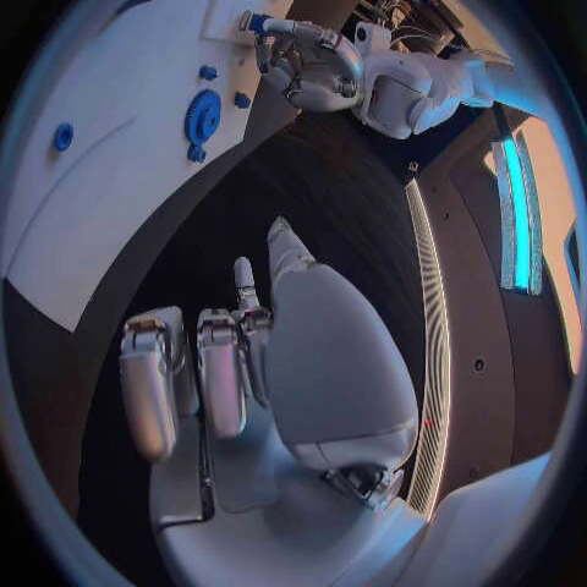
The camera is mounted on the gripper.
Query: Guess how far the spot at (148, 223) is from the lens.
Result: 0.184 meters.
Query: Straight-line distance, the spot at (198, 152) to the spot at (406, 221)?
Result: 2.190 meters.
Query: Is the spot at (171, 225) less than 0.4 meters out from the lens? True or false?
Result: True.
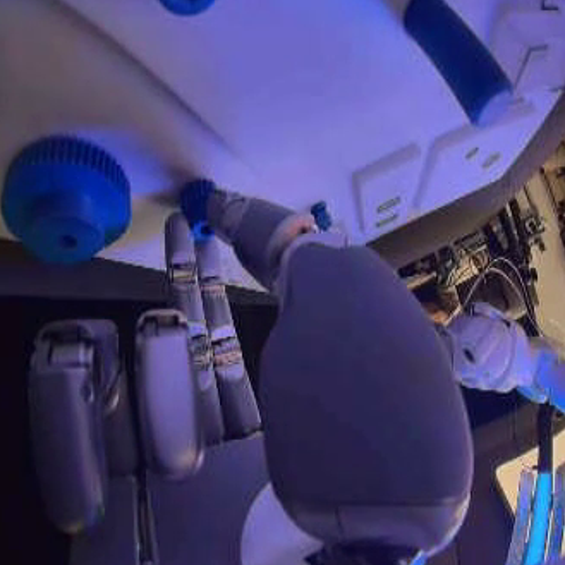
Query: Guess how far the spot at (95, 205) is from the lens.
Result: 0.076 meters.
Query: Straight-line distance, the large blue toothed gear wheel located at (64, 198) to the small round blue peg located at (196, 200)?
Result: 0.065 meters.
Query: Is the small round blue peg located at (196, 200) less than 0.07 meters out from the lens? True or false?
Result: False.
